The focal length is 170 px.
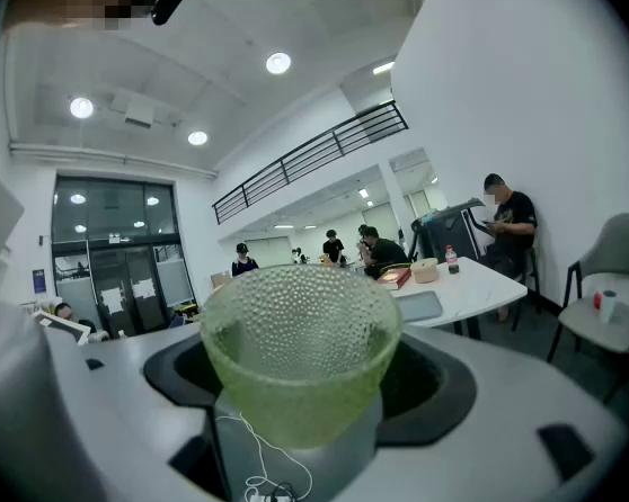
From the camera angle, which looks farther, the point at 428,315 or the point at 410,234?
the point at 410,234

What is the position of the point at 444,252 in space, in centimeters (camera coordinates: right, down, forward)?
(138.8, 3.6, 158.9)

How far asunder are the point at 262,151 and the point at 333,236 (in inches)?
129.26

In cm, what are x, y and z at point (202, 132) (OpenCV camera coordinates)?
(-306.3, -326.3, 346.1)

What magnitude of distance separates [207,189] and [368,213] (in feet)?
22.23

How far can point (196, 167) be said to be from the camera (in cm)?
476.8

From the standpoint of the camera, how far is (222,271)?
5.11 m

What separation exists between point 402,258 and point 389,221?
18.313 ft

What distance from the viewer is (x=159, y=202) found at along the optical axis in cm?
401.9

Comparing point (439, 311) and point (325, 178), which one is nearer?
point (439, 311)

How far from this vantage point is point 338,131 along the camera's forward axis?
343.6cm

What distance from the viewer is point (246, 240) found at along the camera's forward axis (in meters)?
6.38

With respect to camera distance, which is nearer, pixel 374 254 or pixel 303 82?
pixel 374 254

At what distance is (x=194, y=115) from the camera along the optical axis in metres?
3.22

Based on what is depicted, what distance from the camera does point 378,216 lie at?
738.8 cm

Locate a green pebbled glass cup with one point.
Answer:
(299, 351)

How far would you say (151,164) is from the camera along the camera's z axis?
137.26 inches

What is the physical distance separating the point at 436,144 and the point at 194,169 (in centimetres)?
666.0
